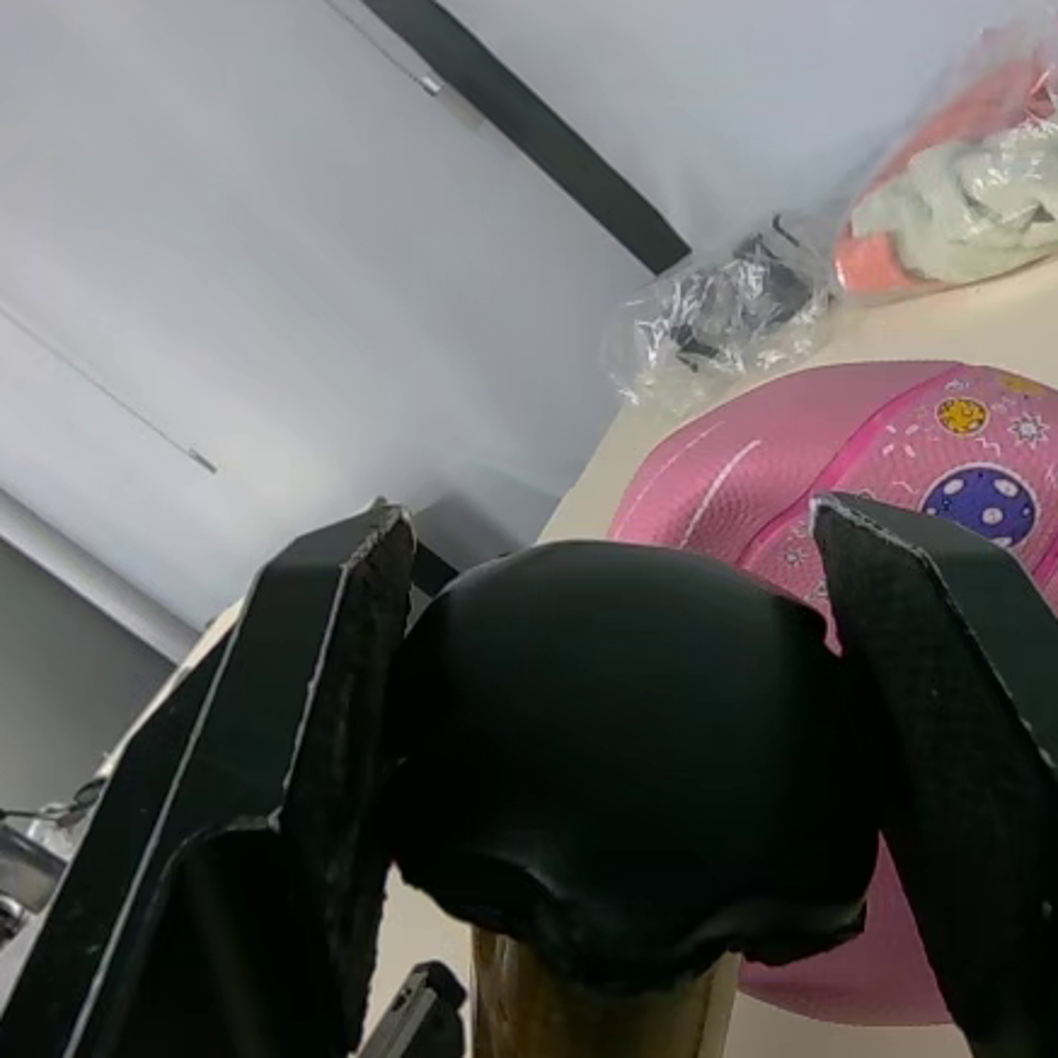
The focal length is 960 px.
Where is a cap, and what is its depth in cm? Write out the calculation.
Location: (613, 751)
Opposite edges: (398, 750), (878, 786)
Size in pixels = √((878 - 398)² + (786 - 750)²) = 481 px
True size ≈ 3.9 cm
Depth = focal length · true size / size in pixels = 960 · 3.9 / 481 = 7.8 cm
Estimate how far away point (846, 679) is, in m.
0.085
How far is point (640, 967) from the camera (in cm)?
6.2
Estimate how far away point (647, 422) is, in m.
0.843
